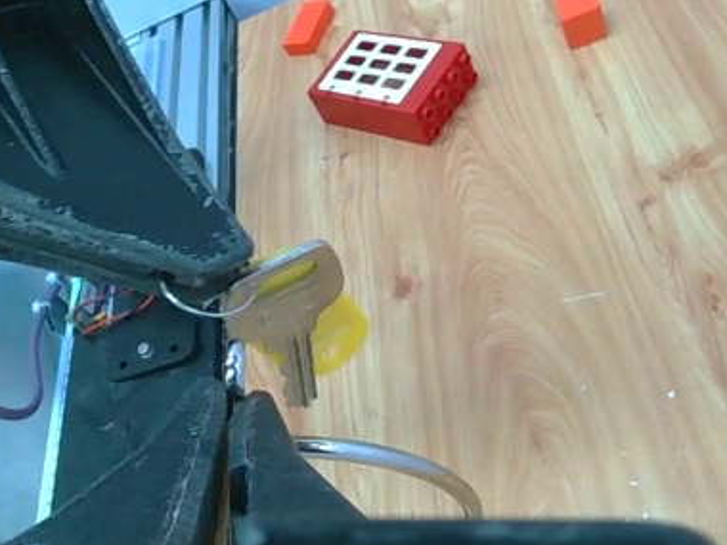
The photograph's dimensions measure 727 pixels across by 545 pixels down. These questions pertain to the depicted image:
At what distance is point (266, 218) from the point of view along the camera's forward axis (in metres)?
0.579

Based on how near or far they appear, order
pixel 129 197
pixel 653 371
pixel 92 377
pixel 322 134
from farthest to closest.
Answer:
pixel 322 134 > pixel 92 377 > pixel 653 371 > pixel 129 197

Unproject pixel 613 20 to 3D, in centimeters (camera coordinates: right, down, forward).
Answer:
(16.0, -16.4, 56.1)

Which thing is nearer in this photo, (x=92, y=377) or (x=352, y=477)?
(x=352, y=477)

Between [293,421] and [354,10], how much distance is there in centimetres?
36.8

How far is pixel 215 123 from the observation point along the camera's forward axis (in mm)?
661

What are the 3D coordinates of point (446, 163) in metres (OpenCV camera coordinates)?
(0.052, -0.070, 0.544)

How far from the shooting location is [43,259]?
14.4cm

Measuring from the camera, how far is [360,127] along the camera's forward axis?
0.588 metres

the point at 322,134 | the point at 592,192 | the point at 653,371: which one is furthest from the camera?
the point at 322,134

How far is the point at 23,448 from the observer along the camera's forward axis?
0.537 meters

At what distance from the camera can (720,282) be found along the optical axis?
1.401ft

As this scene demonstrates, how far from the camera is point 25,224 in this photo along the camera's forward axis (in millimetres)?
136

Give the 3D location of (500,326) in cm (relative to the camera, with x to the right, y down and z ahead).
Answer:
(7.3, 3.0, 45.9)

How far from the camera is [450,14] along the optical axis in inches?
24.86

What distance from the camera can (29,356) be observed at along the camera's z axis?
0.589 m

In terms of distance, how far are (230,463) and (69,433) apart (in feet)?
1.534

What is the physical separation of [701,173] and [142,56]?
1.689ft

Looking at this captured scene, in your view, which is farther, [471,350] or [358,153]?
[358,153]

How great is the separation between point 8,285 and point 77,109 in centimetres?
55.3

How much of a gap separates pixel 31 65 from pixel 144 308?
0.424 meters

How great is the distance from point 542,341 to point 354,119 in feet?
0.740

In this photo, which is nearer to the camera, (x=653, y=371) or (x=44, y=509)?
(x=653, y=371)
